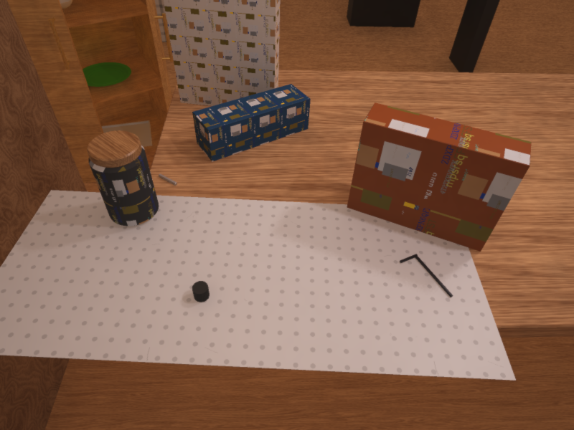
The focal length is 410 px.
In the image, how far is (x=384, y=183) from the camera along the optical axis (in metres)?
0.62

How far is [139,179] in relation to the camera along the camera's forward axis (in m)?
0.59

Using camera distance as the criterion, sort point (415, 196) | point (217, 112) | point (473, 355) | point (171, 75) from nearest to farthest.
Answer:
point (473, 355) → point (415, 196) → point (217, 112) → point (171, 75)

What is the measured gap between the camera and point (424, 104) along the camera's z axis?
93.2 cm

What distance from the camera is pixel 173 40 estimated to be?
80.5 centimetres

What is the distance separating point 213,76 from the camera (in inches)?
33.32

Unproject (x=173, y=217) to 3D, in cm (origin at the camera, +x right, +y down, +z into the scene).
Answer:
(-18.0, 0.4, 65.8)

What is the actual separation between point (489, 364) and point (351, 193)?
306 millimetres

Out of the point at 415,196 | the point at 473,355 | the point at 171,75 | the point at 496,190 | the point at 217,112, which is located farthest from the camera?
the point at 171,75

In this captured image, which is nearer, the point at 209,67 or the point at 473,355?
the point at 473,355

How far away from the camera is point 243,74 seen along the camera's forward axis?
32.85 inches

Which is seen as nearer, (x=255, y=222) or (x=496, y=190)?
(x=496, y=190)

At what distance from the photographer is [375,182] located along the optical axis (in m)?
0.63

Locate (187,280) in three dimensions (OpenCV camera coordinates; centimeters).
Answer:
(-13.8, 9.1, 57.3)

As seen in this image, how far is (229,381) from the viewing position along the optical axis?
3.777ft

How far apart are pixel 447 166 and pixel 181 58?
1.859 ft

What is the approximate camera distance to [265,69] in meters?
0.82

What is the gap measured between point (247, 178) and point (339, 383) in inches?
28.40

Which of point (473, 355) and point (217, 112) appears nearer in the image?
point (473, 355)

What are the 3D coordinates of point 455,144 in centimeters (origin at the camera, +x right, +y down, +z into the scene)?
(22.0, -9.2, 53.6)

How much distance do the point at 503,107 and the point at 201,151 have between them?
2.248ft

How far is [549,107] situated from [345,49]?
1978 millimetres

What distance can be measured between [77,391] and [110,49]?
1.40 meters
